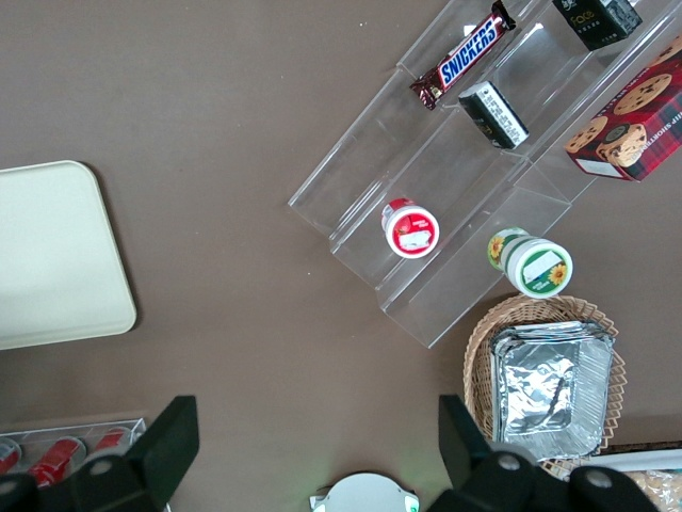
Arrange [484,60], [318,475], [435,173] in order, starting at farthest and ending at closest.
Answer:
1. [318,475]
2. [435,173]
3. [484,60]

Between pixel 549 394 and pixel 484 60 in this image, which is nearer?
pixel 484 60

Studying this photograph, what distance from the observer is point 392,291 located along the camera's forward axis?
0.576 meters

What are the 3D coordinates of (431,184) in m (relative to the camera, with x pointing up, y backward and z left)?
(0.097, -0.593, -0.117)

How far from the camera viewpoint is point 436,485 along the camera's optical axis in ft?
2.486

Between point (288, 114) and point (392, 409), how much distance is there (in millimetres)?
486

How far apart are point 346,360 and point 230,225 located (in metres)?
0.273

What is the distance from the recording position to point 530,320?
25.07 inches

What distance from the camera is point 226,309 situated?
63.8 cm

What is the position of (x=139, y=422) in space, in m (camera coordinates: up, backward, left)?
(-0.274, -0.686, 0.336)

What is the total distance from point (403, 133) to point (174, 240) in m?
0.356

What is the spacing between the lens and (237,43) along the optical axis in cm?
53.3

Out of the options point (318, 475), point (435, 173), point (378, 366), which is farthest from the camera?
point (318, 475)

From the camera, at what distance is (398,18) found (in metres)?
0.531

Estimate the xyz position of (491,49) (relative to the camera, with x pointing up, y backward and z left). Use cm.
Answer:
(24.2, -50.5, -17.1)

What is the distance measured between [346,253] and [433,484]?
46.5 centimetres

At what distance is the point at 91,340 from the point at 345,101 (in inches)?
20.47

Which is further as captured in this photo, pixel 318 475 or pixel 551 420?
pixel 318 475

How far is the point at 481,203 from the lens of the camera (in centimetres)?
58.0

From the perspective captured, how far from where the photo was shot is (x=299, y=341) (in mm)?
657

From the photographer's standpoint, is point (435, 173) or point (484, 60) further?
point (435, 173)

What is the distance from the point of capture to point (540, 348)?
593mm

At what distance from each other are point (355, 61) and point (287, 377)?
47.3 centimetres
